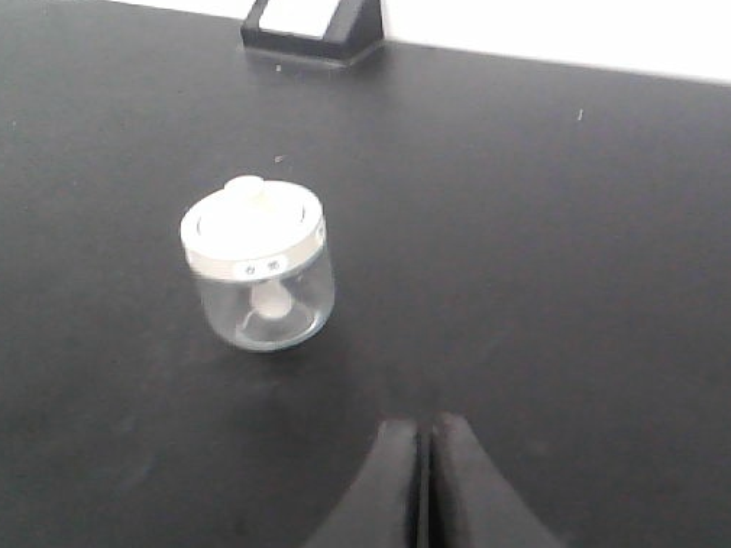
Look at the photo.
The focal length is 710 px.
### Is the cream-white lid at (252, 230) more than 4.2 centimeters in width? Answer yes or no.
Yes.

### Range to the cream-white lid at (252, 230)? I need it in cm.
39.9 centimeters.

